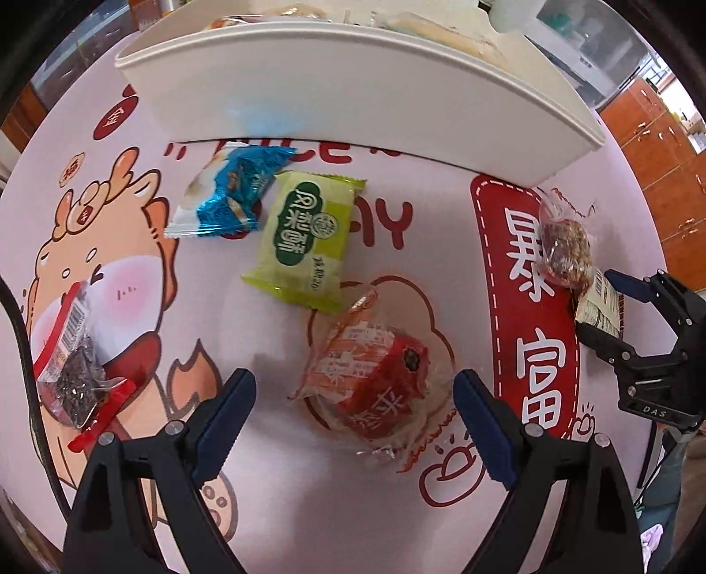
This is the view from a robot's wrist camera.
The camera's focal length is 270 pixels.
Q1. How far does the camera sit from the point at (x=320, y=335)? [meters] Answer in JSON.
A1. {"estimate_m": 0.130}

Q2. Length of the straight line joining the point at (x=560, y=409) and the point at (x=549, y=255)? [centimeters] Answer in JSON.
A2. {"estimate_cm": 11.1}

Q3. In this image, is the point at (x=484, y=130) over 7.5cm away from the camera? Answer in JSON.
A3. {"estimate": true}

